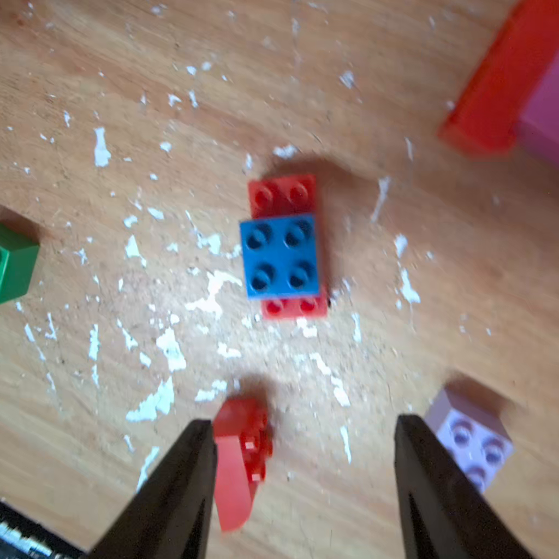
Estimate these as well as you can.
So, the blue brick at [283, 256] or the sloped red brick at [241, 452], which would you say is farther from the gripper's fingertips?
Answer: the sloped red brick
As pictured, are the gripper fingers to the left or the right of the lilac brick at [470, 435]?
Answer: left
Which horizontal side of the robot's hand does the longer red brick at [283, 191] occupy in the photo?
Answer: left
with the lilac brick at [470, 435] as reference, is the longer red brick at [283, 191] up or down in the image
Answer: up
